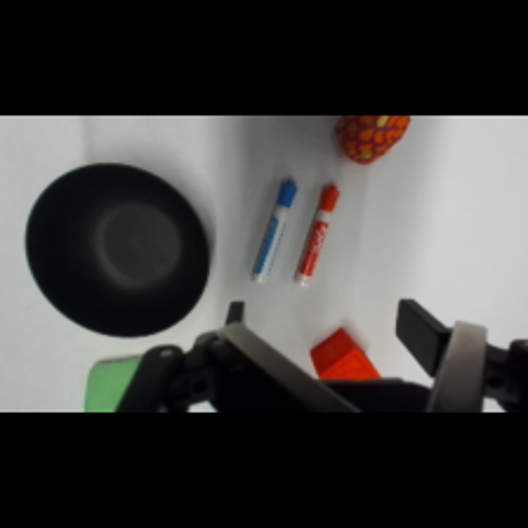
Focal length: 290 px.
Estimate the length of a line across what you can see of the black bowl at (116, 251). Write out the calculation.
True span ≈ 17.2 cm
Opposite edges: (52, 185), (184, 317)
Span in pixels = √((184 - 52)² + (317 - 185)²) = 187 px
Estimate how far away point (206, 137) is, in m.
0.310
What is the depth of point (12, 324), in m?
0.351
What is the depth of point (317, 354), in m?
0.366
